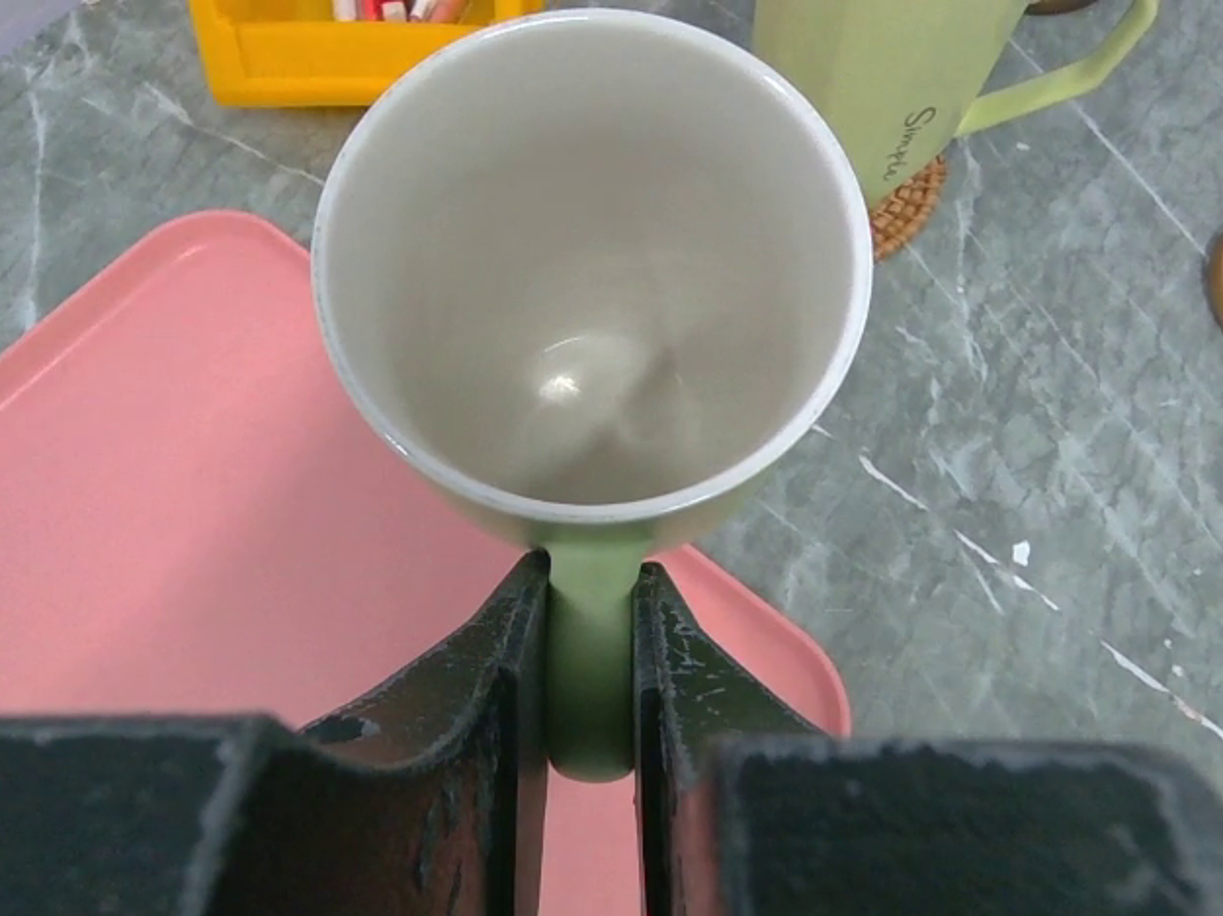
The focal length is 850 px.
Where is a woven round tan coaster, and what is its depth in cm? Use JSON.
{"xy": [901, 213], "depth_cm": 32.9}
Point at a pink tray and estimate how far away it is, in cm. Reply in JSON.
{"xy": [120, 538], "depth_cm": 27.9}
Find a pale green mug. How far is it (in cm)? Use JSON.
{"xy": [590, 229], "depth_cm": 16.5}
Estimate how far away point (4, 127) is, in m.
0.343
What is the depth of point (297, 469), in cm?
28.8
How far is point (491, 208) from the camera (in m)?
0.153
